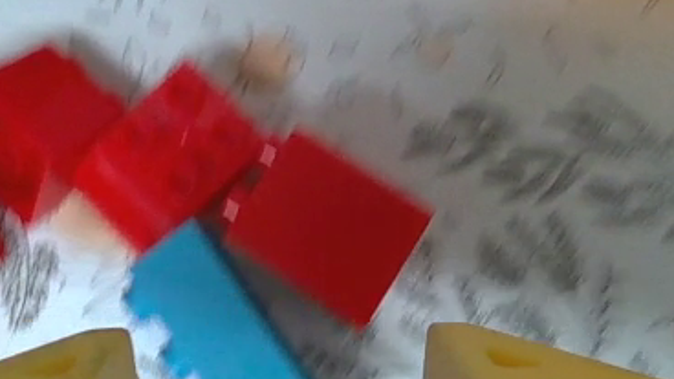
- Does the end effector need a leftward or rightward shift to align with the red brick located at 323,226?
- Right.
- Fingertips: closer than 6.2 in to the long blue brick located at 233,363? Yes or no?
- Yes.
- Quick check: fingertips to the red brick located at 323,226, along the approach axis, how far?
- 0.066 m.
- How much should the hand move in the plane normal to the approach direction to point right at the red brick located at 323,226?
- Right 0.011 m, down 0.027 m.
